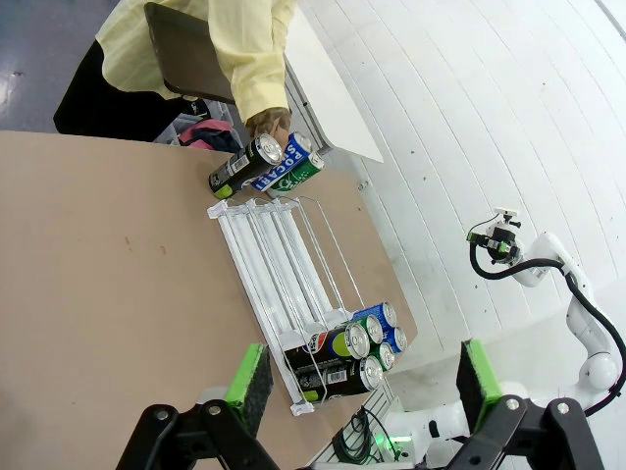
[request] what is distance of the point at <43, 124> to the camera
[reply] 116.9 cm.
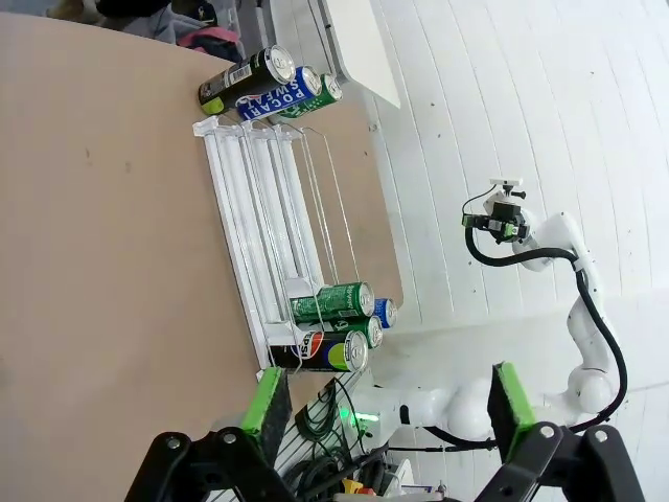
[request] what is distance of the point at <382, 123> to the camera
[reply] 207.1 cm.
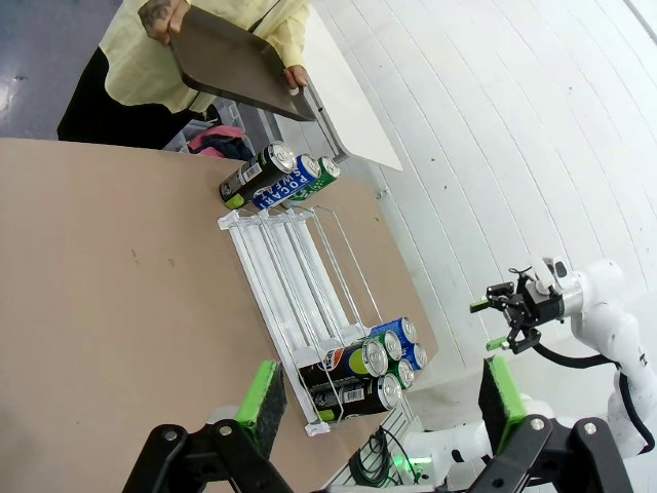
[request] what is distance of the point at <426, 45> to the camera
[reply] 139.5 cm.
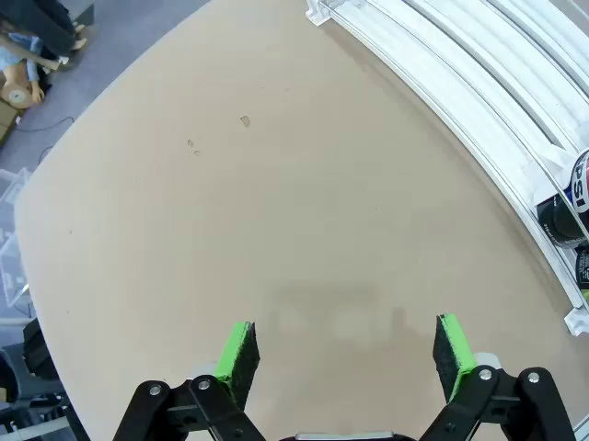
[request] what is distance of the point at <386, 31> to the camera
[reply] 26.1 cm.
